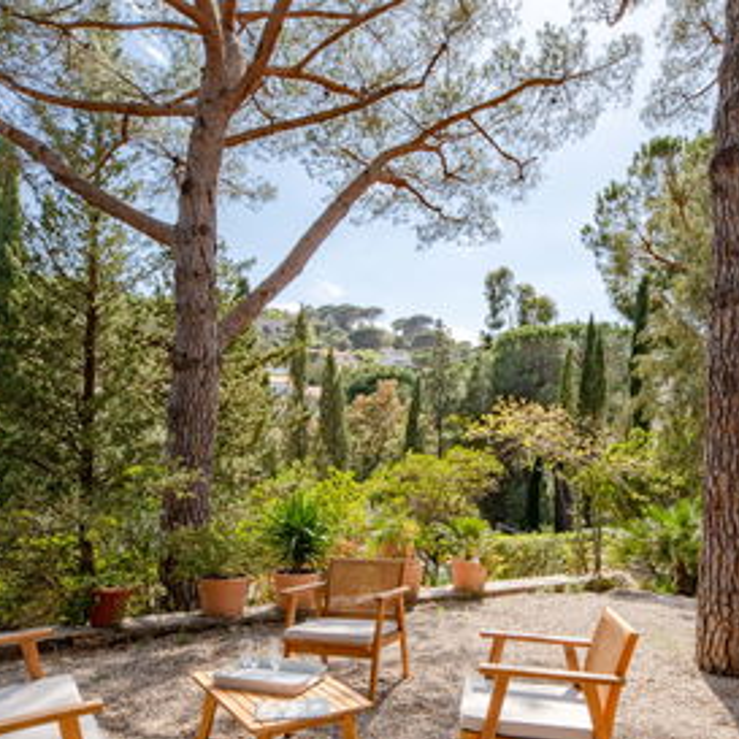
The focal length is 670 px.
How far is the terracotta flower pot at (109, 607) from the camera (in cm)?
466.8
